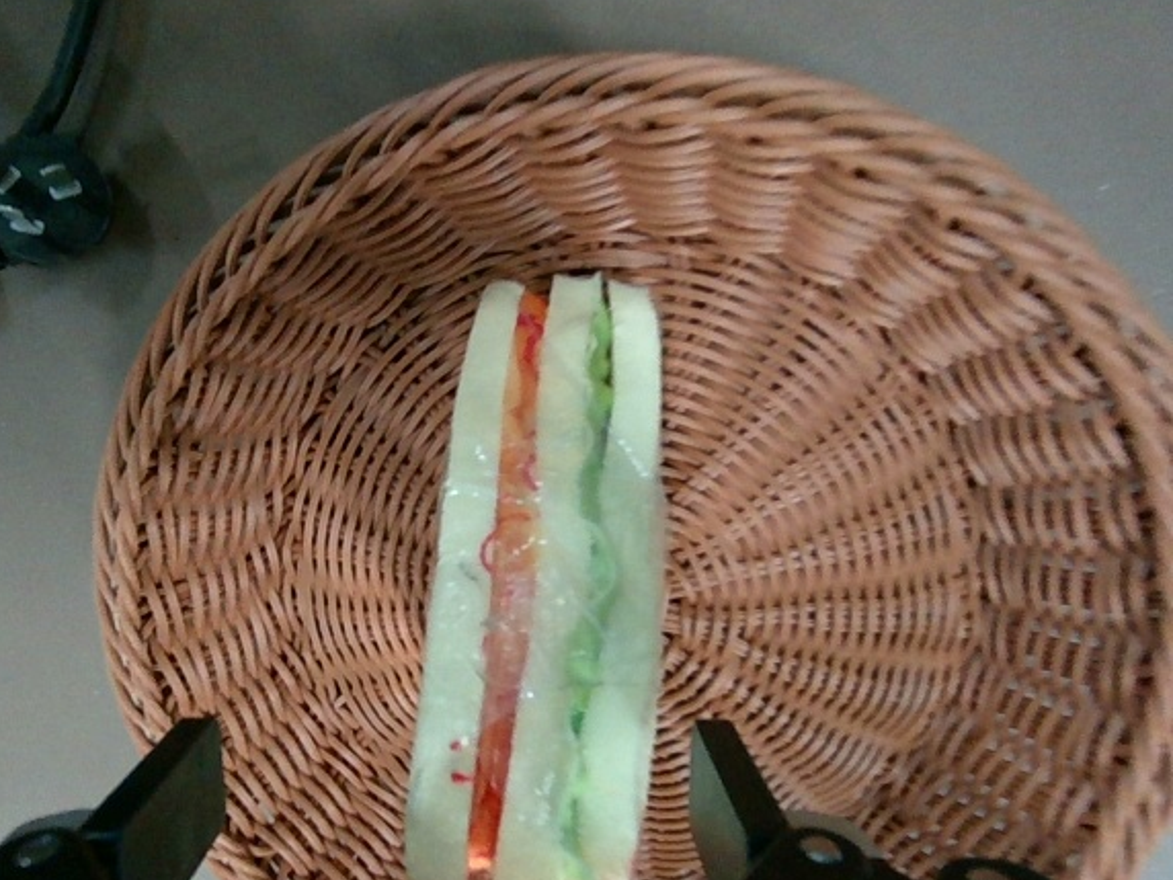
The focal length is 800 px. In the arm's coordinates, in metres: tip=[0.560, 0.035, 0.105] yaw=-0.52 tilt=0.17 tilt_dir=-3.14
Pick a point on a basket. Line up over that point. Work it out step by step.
Basket: at (886, 507)
Spot straight below the gripper: (463, 731)
Gap right in the picture ≈ 0.106 m
Gap up in the picture ≈ 0.024 m
Picture right, in the arm's axes = (cos(yaw), sin(yaw)) = (cos(-0.52), sin(-0.52)) = (0.868, -0.497)
Picture up, in the arm's axes = (-sin(yaw), cos(yaw)) = (0.497, 0.868)
Move = gap right * picture right + gap up * picture up = 0.106 * (0.868, -0.497) + 0.024 * (0.497, 0.868) = (0.104, -0.032) m
Target = tip + move = (0.560, 0.035) + (0.104, -0.032) = (0.664, 0.003) m
Length of the move = sqrt(0.104^2 + (-0.032)^2) = 0.109 m
Lined up before the move (within 0.02 m)? 0.109 >= 0.02, so no
